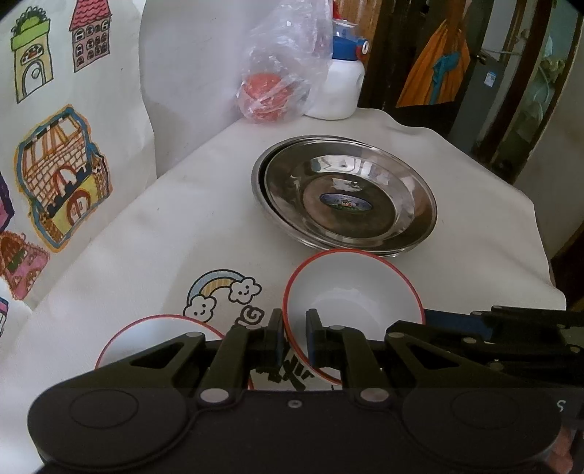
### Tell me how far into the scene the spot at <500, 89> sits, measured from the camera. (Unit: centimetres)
About 138.0 cm.

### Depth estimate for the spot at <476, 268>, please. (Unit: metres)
0.230 m, roughly.

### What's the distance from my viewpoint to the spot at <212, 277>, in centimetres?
Depth: 19.5 cm.

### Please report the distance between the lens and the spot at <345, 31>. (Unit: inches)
I'd estimate 11.0 in.

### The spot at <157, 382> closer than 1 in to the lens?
No

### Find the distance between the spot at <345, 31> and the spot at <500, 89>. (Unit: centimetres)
214.4 cm or so.

